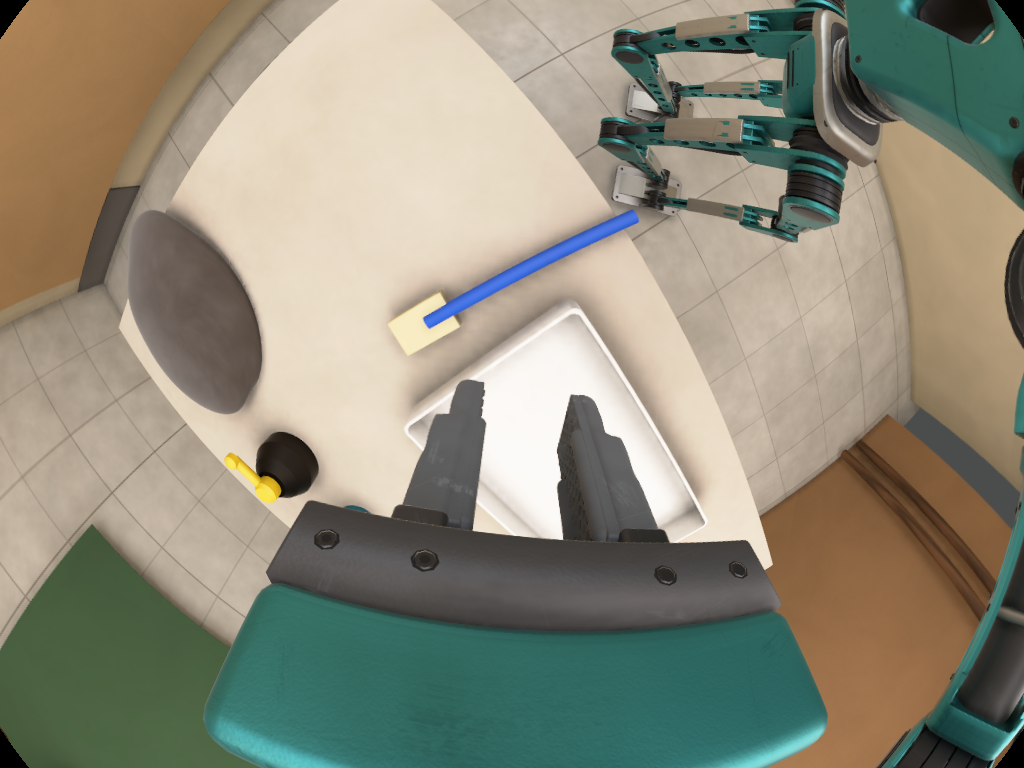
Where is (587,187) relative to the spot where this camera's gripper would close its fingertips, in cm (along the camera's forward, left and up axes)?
(19.2, -7.4, 21.8)

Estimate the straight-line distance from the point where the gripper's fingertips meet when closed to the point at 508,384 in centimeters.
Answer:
28.5

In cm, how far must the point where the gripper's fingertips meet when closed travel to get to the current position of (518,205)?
28.3

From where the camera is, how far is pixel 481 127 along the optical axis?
0.318 metres

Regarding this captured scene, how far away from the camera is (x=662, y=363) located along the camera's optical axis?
429 millimetres

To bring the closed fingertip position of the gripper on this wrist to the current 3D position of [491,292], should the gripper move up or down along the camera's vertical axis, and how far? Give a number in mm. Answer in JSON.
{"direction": "up", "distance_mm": 107}

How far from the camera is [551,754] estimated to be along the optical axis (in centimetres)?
2.9

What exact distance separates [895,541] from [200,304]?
2279mm

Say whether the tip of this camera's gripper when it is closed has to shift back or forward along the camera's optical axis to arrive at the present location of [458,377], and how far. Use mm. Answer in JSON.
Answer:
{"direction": "forward", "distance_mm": 265}

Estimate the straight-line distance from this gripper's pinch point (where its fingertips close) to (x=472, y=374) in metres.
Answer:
0.243

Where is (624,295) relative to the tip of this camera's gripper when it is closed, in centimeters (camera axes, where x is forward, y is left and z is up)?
(24.2, -12.1, 11.2)

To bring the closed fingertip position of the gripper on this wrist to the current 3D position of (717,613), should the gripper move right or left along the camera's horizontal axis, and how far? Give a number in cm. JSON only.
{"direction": "right", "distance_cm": 3.2}

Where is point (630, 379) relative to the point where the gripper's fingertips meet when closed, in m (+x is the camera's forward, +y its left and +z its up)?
(0.285, -0.140, 0.019)

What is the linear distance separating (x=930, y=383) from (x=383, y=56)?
2.458 m

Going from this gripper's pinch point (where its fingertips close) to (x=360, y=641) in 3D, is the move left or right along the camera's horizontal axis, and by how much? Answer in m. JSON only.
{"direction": "left", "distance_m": 0.025}

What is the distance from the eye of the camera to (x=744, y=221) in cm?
67.8

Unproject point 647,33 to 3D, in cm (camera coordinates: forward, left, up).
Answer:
(42.0, -24.1, 62.4)

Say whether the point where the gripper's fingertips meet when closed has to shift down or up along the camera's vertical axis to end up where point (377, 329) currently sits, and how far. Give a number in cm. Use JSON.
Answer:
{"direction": "up", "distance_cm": 7.8}

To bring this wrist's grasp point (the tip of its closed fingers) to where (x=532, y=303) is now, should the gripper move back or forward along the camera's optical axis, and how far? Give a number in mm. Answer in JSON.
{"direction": "forward", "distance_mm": 248}

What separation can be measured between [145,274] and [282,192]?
253 mm
